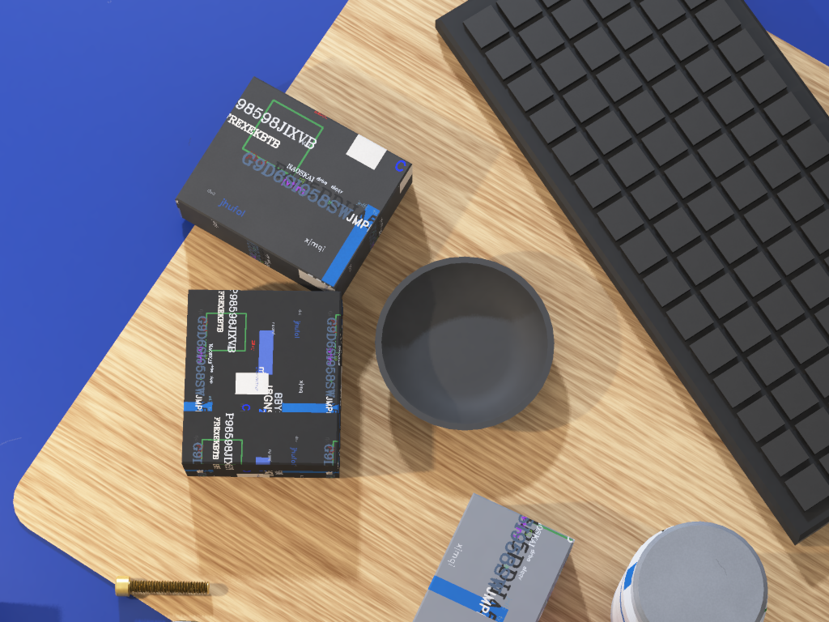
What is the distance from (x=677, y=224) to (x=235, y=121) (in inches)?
8.32

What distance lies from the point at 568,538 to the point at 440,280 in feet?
0.46

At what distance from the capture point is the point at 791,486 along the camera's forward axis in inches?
43.62

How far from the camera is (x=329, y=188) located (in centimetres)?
113.3

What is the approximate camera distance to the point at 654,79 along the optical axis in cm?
116.2

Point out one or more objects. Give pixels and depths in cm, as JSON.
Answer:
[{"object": "box", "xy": [263, 384], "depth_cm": 110.6}]

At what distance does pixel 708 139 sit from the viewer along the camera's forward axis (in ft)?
3.79

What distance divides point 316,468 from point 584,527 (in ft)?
0.41

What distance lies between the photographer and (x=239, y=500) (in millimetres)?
1124

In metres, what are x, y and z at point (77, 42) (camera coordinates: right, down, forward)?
(-0.163, -0.130, 1.184)

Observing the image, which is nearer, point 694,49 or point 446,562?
point 446,562

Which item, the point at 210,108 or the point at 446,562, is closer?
the point at 446,562

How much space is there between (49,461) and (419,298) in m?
0.19

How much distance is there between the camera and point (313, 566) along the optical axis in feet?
3.66

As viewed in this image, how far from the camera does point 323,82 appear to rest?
1177 millimetres

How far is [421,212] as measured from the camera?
116.0cm

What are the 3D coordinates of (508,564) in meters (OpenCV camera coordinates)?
(0.041, 0.112, 1.081)
